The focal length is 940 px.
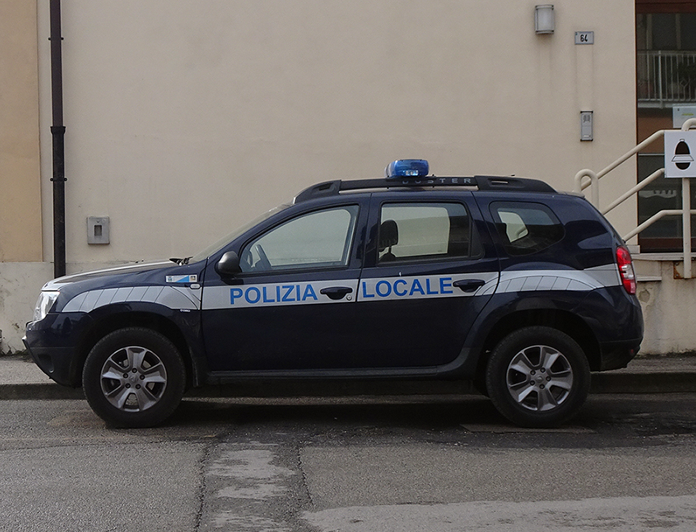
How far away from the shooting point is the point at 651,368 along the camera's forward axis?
9215 mm

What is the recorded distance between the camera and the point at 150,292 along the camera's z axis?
6915 millimetres

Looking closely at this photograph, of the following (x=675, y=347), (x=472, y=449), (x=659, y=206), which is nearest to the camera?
(x=472, y=449)

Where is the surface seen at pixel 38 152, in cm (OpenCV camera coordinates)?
(-364, -134, 1108)

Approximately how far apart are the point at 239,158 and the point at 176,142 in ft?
2.54

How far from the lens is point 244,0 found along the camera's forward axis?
1135 centimetres

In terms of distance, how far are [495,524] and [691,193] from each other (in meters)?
8.36

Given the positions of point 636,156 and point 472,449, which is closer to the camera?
point 472,449

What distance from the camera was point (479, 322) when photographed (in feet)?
22.8

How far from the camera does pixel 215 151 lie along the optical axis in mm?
11320

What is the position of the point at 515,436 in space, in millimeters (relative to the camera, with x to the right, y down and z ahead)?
(1204, 1222, 6780)

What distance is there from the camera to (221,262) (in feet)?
22.7

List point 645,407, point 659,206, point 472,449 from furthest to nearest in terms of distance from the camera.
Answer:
point 659,206
point 645,407
point 472,449

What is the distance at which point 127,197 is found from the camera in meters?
11.3

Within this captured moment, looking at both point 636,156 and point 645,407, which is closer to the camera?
point 645,407

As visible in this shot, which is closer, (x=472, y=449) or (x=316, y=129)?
(x=472, y=449)

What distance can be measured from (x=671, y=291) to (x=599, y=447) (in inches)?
161

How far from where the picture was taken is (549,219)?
7129 mm

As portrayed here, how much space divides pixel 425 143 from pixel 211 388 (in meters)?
4.69

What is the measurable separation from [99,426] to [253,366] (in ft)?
4.26

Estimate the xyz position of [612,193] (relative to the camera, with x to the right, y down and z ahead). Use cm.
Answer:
(325, -89, 1164)

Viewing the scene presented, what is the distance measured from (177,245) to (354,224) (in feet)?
15.5

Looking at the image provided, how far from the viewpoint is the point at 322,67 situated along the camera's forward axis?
11.4m
